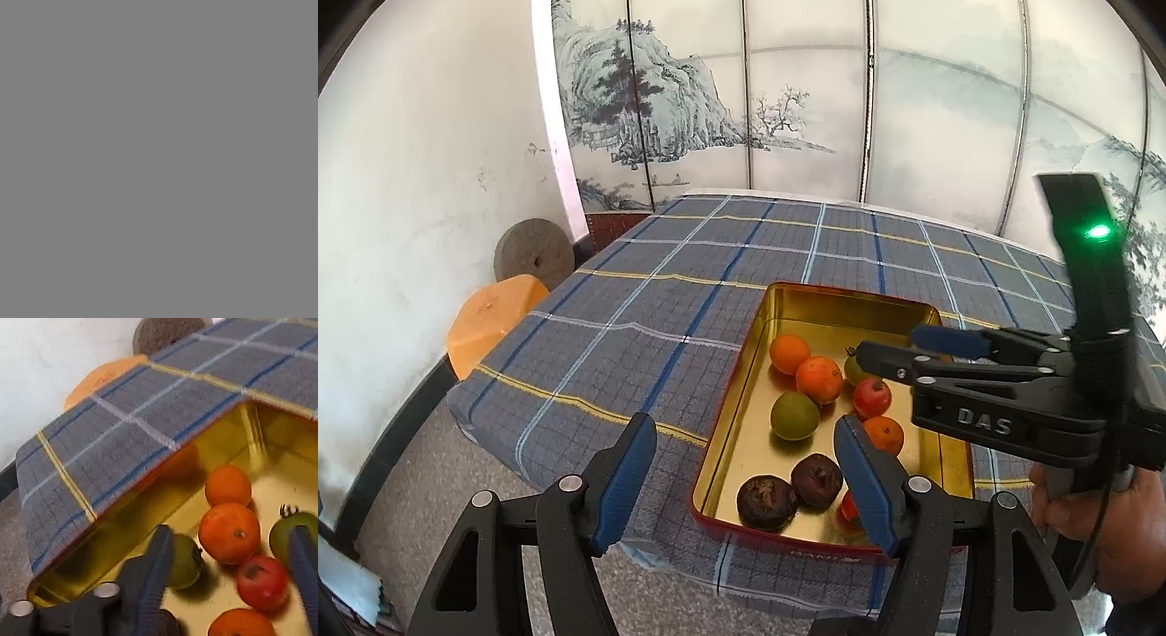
Going straight from the red fruit at (262,583) to the surface at (309,487) covers 0.099 metres.
Comparing the red fruit at (262,583) and the surface at (60,334), the smaller distance from the camera belongs to the red fruit at (262,583).
The direct distance between the surface at (25,345) and the surface at (187,433) works out to 1.440 metres.
The surface at (309,487) appears at a camera distance of 0.207 metres.
